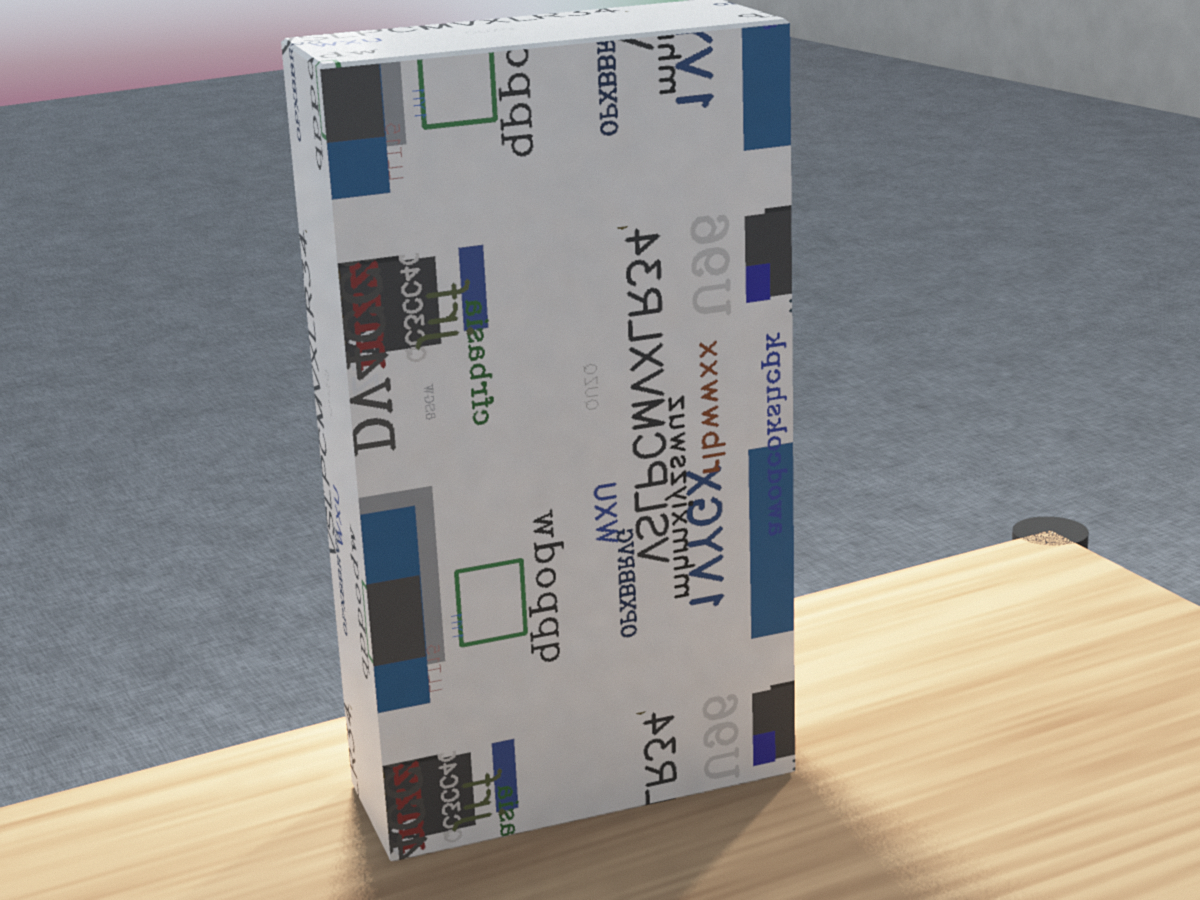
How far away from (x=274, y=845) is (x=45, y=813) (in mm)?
55

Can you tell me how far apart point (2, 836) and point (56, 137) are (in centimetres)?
393.1

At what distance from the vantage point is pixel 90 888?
409mm

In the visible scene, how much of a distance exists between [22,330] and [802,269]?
3.716 feet

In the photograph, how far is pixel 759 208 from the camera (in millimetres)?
394

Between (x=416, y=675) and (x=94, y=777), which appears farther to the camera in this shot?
(x=94, y=777)

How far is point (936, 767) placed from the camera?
1.448ft

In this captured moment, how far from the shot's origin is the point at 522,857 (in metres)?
0.41

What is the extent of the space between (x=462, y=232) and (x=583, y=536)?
6.9 centimetres

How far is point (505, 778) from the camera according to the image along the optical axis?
41.6 centimetres

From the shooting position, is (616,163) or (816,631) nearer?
(616,163)

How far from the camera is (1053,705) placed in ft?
1.53

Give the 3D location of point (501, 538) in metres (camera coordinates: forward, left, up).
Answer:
(0.398, 0.020, -0.018)

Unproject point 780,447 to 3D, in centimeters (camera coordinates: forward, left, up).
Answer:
(41.3, -3.7, 0.1)

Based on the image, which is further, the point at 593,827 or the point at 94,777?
the point at 94,777

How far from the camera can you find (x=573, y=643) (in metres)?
0.41

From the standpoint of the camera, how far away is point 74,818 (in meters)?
0.44

